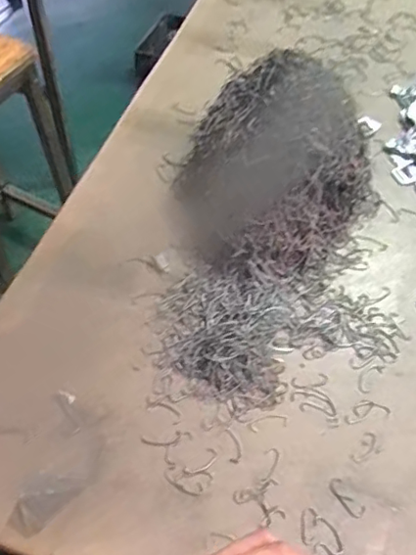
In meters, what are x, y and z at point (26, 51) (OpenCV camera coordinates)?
(-0.385, -0.476, 1.194)

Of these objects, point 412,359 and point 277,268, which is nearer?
point 412,359

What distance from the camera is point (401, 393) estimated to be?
517mm

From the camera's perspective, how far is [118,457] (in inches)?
18.25

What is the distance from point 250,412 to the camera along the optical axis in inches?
19.52

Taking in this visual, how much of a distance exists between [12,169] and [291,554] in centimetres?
192.2

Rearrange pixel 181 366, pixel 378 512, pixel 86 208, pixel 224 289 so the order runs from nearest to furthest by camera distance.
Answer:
1. pixel 378 512
2. pixel 181 366
3. pixel 224 289
4. pixel 86 208

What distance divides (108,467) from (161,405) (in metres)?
0.074

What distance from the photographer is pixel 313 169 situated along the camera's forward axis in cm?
59.3

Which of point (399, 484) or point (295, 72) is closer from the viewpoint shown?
point (399, 484)

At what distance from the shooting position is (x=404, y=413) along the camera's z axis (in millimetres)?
503

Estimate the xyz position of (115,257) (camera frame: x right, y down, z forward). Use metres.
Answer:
(-0.103, -0.021, 0.605)

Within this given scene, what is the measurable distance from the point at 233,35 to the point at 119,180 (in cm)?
38.6

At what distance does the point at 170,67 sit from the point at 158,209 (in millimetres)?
300

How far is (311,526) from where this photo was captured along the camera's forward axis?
1.430ft

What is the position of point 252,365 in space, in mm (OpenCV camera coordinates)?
(42, 85, 521)

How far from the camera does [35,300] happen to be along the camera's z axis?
1.850 ft

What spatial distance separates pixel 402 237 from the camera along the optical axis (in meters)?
0.650

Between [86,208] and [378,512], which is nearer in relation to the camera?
[378,512]

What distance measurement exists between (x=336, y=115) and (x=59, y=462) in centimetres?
45.1

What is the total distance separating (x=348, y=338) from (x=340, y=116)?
24.0cm

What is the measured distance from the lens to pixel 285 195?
0.594m

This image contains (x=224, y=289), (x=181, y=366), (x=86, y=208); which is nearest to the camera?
(x=181, y=366)
